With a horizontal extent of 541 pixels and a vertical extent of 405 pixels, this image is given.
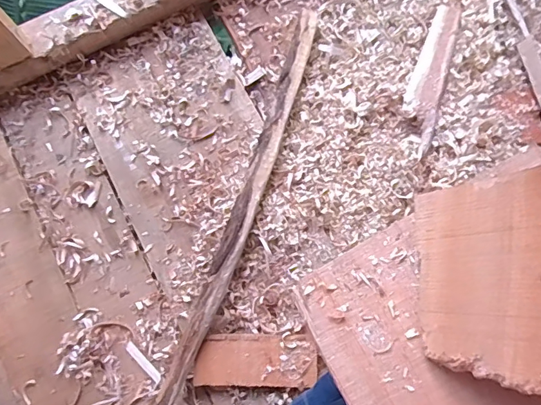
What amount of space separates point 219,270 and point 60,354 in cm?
17.7

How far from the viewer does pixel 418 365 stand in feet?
0.90

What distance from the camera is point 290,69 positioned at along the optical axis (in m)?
0.50

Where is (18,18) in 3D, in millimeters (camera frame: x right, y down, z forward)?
(-582, -424, 1046)

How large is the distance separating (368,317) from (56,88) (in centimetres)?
42.6

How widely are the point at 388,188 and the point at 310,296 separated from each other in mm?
216

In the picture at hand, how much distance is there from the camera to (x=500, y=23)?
50.4cm

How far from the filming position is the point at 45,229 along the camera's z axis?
1.569 feet

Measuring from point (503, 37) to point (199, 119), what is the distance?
0.34 meters

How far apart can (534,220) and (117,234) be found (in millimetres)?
389

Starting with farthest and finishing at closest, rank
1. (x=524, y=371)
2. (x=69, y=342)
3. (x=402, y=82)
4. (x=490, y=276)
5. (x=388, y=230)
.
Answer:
(x=402, y=82)
(x=69, y=342)
(x=388, y=230)
(x=490, y=276)
(x=524, y=371)

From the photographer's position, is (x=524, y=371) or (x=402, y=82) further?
(x=402, y=82)

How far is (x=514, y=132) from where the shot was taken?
1.553ft

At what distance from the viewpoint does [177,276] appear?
468 mm

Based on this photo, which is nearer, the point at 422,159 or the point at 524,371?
the point at 524,371

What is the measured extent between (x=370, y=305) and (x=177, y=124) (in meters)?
0.31

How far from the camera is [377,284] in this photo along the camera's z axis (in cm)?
29.5

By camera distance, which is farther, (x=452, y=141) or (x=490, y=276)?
(x=452, y=141)

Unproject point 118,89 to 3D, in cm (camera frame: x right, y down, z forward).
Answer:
(-17.1, -12.8, 51.3)

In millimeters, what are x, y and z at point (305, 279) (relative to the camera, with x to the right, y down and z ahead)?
(23, 52, 304)

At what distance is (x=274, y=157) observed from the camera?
1.562ft

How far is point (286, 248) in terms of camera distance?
0.47 m

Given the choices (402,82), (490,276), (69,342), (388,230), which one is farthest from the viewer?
(402,82)
